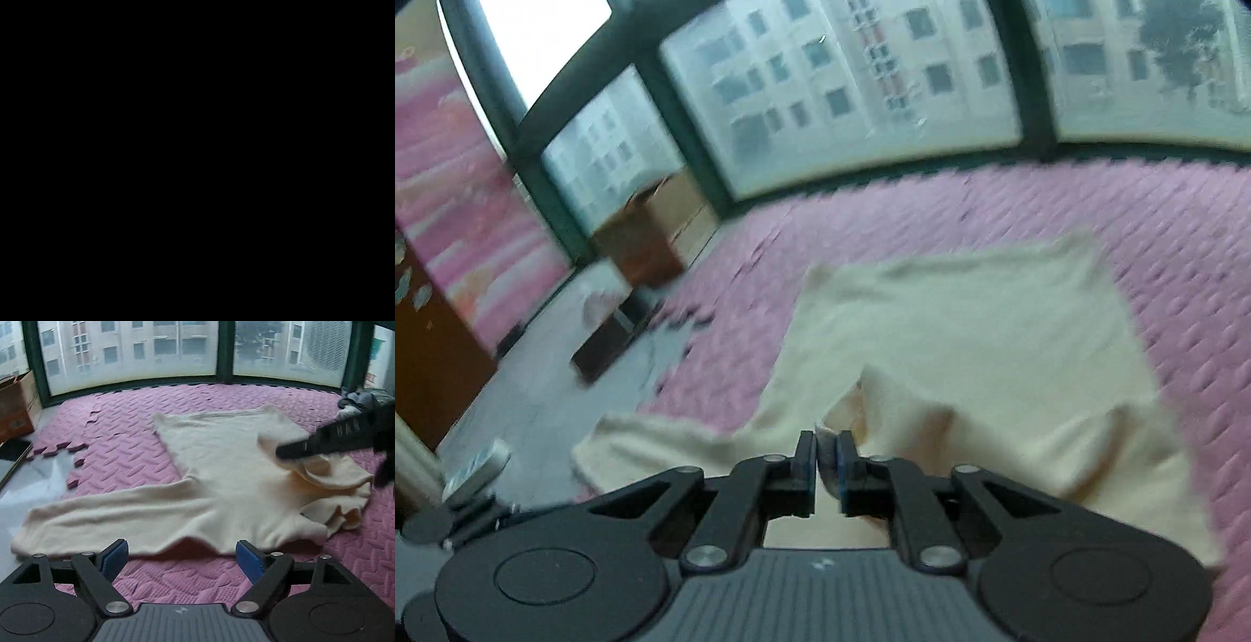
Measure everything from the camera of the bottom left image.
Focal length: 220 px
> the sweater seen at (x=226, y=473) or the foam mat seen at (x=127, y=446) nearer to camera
the sweater
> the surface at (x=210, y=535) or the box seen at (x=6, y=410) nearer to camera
the surface at (x=210, y=535)
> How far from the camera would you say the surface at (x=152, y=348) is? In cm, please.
about 59.8 centimeters
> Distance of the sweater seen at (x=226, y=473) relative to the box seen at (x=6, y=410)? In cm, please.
about 53.2 centimeters
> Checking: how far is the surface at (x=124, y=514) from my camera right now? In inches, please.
about 9.5 inches
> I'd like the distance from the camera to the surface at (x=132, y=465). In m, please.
about 0.320 meters
